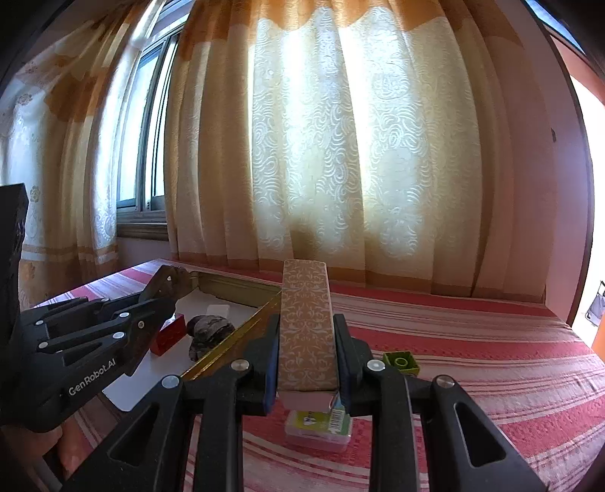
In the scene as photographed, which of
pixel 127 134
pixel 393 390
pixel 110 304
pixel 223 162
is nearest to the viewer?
pixel 393 390

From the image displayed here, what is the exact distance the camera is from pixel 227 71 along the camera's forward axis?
1.398ft

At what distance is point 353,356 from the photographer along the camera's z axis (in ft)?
0.27

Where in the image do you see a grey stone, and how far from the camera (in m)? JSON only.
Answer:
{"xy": [210, 333], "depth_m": 0.227}

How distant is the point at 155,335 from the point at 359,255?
0.42 m

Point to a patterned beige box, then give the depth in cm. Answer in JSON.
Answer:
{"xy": [307, 322], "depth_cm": 10.5}

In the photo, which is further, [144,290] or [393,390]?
[144,290]

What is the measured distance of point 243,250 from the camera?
567 millimetres

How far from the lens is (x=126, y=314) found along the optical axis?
0.11 m

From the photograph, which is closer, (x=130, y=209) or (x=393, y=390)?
(x=393, y=390)

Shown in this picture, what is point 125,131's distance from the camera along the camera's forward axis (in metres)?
0.71

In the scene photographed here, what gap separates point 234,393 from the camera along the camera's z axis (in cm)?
6.2

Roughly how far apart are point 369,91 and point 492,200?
349 millimetres

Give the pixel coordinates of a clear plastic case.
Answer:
(320,428)

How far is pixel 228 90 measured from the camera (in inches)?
17.41

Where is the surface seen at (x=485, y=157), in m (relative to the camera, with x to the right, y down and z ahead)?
(0.373, -0.214, 0.339)

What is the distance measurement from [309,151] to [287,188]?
0.331ft

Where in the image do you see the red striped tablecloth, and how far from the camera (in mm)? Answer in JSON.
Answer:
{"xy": [473, 360], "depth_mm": 238}

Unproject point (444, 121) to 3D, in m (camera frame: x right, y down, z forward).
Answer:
(0.297, -0.300, 0.367)

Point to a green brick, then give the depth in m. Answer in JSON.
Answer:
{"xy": [401, 361], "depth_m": 0.206}

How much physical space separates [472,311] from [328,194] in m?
0.39

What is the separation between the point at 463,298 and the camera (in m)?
0.43
